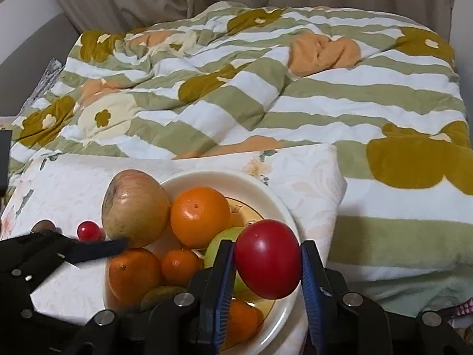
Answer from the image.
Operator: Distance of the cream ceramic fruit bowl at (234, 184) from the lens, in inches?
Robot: Estimated at 10.3 in.
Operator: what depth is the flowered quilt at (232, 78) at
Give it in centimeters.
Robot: Looks like 64.3 cm.
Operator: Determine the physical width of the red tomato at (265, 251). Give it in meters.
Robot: Close to 0.028 m.
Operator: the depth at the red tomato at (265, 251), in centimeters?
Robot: Looks like 10.5 cm.
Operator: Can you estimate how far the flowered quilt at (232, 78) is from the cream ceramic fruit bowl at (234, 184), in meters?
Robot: They're about 0.468 m apart.
